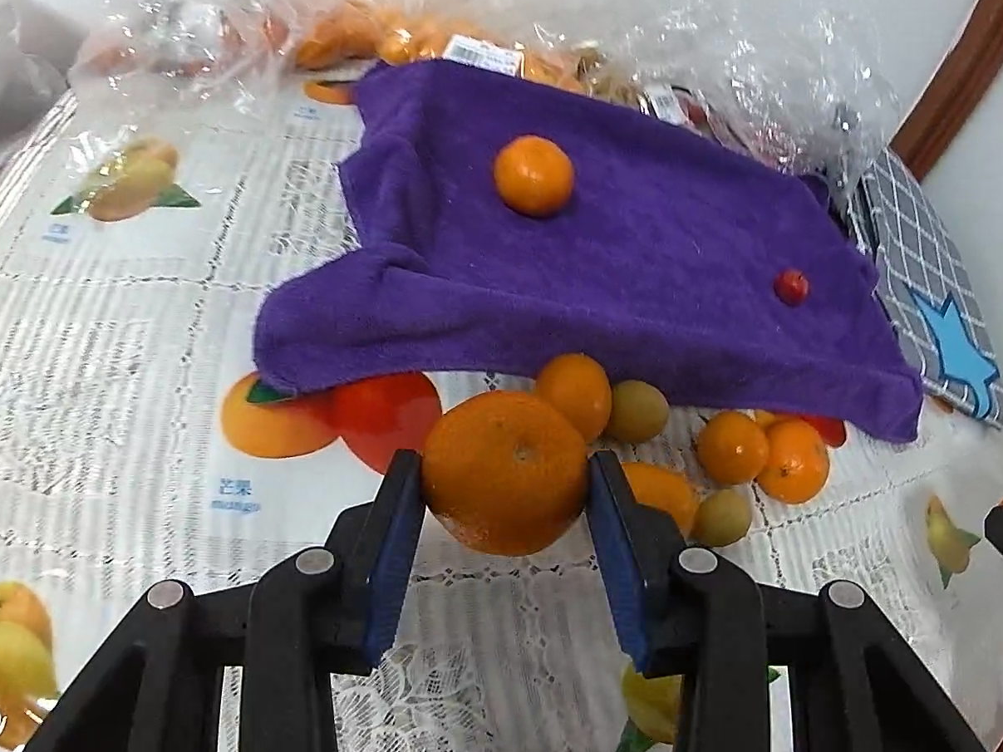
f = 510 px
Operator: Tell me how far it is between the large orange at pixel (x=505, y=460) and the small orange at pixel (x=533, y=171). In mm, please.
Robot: 179 mm.
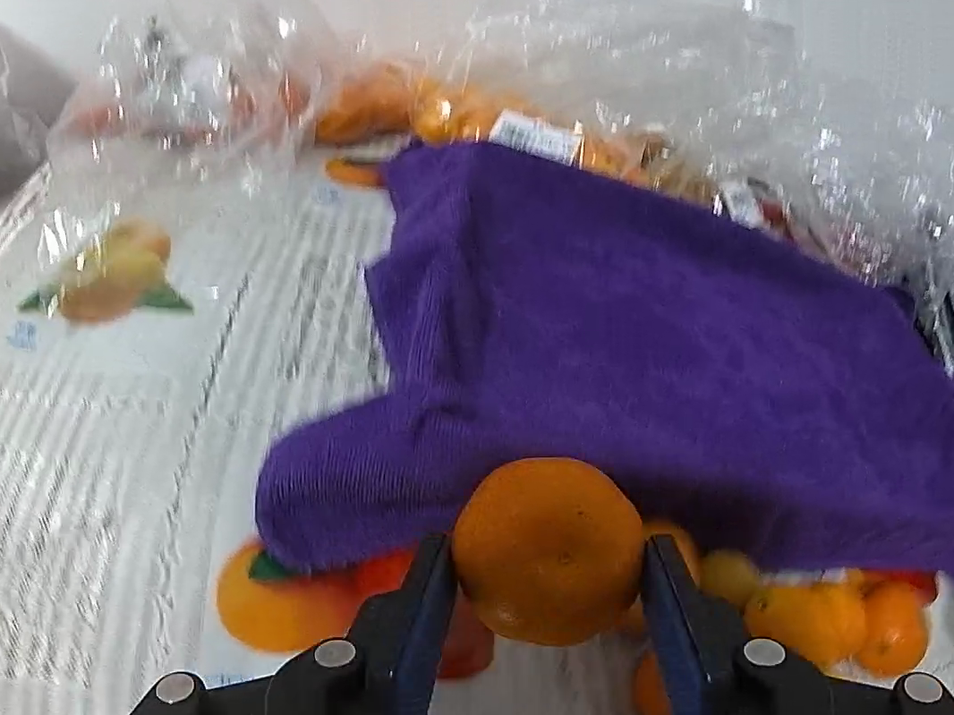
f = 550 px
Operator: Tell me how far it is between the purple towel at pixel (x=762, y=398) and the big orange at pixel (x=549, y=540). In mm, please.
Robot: 196 mm.
